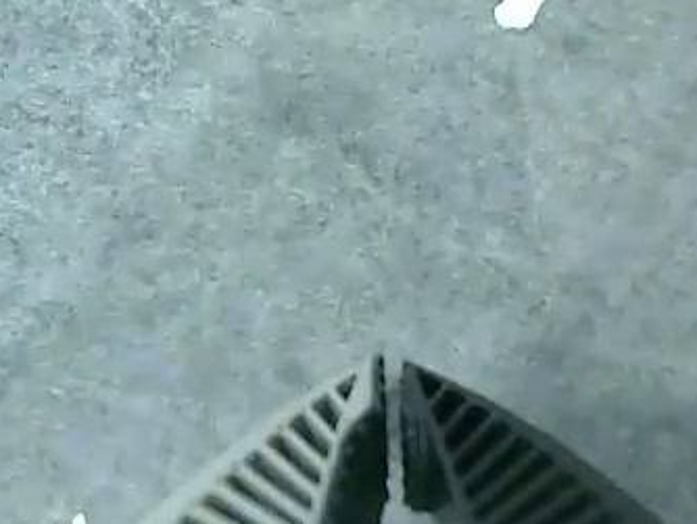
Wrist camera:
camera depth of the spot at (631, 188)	16.4 cm
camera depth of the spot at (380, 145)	17.5 cm
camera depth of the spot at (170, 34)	18.9 cm
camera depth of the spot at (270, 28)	18.6 cm
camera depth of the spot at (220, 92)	18.4 cm
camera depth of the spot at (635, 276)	16.0 cm
